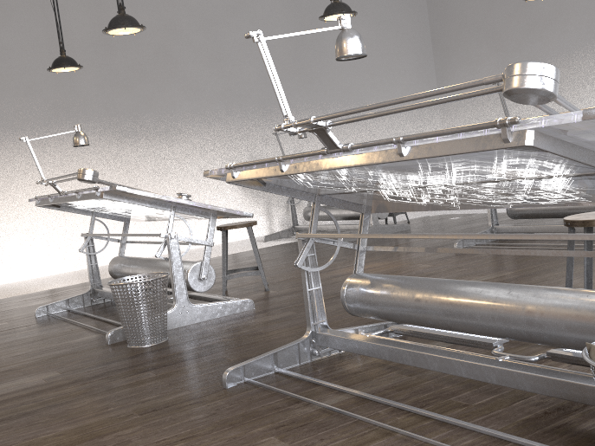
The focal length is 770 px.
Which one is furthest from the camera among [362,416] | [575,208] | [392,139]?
[575,208]

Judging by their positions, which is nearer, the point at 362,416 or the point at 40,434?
the point at 362,416

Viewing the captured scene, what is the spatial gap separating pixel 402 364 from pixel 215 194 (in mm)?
7467

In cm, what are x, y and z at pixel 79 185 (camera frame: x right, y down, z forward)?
(-267, -46, 949)

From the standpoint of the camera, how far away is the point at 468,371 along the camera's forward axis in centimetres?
262

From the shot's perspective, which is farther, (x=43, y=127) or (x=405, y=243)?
(x=43, y=127)

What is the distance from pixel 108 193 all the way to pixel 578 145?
3.25 m

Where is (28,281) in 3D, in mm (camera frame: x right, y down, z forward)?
(-3074, 670, 8881)

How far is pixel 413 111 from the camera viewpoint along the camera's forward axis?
40.4 ft

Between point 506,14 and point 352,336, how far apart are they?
9125mm

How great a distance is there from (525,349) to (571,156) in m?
1.49

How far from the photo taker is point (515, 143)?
1.84 m

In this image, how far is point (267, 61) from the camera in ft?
8.24

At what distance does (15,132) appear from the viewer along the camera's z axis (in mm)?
9098

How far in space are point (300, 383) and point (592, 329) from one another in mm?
1257

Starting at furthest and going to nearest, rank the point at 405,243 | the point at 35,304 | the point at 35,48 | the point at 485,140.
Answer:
the point at 35,48, the point at 405,243, the point at 35,304, the point at 485,140

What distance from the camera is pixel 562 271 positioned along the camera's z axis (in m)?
4.82

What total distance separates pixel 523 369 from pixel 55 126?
798 cm

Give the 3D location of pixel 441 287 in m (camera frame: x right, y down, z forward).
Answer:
(0.55, 0.25, 2.93)

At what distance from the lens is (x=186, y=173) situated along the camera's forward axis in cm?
1023

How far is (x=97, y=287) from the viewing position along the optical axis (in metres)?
6.24

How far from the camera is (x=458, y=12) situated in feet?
39.2

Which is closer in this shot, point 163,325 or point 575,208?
point 163,325
